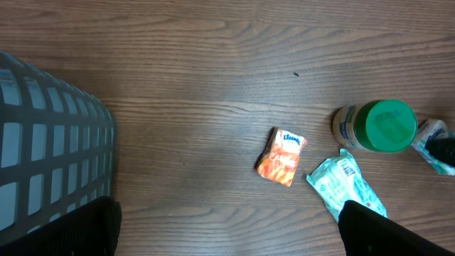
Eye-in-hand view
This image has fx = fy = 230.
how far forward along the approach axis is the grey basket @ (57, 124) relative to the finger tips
4.0 in

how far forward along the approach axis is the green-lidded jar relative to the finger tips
7.1 in

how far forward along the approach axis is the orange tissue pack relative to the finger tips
8.0 in

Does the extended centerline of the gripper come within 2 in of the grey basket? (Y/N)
N

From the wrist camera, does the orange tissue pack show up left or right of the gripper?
right

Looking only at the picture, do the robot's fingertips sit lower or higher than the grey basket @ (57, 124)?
lower

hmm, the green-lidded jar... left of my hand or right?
right

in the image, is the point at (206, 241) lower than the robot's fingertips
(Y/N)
Y

